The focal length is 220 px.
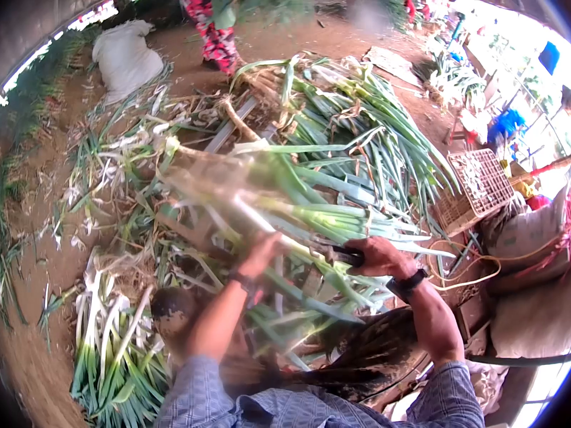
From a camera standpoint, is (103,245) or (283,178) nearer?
(283,178)

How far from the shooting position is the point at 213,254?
0.61 meters

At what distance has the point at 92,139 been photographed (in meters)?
1.00

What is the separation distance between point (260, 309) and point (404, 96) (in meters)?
1.76

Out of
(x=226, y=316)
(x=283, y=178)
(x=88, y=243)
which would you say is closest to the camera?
(x=226, y=316)

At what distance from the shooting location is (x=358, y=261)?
0.44m

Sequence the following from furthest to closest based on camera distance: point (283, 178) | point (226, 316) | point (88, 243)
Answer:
point (88, 243) > point (283, 178) > point (226, 316)

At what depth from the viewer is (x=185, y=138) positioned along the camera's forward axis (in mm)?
1087

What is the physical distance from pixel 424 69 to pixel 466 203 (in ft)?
5.84

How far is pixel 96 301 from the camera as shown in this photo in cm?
60.8

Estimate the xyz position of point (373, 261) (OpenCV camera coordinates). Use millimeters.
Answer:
(179, 97, 415)

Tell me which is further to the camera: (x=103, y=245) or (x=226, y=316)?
(x=103, y=245)

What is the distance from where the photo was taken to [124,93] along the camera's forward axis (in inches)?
47.31

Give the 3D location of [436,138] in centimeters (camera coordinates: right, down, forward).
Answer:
(102.4, -49.7, 115.5)

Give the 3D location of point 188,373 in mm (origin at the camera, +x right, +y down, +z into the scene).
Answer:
(-139, 238, 236)

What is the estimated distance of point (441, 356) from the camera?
25.9 cm

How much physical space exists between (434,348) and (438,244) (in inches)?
31.21

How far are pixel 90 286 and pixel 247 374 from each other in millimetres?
764

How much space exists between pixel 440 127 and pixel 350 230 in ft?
4.45

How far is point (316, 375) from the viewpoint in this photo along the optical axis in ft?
1.33

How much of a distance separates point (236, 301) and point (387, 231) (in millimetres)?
464

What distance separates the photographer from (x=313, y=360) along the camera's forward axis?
0.72m
